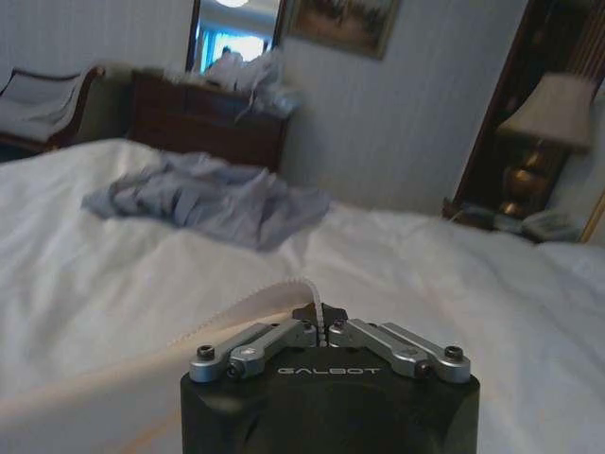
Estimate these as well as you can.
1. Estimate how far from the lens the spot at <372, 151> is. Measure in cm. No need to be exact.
319
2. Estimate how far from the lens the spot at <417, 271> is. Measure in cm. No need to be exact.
87
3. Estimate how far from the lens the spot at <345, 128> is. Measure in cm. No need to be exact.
314
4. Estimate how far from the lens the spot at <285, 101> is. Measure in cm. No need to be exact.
263
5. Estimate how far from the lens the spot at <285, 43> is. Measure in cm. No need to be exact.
296
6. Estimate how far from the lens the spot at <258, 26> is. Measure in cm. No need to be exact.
289
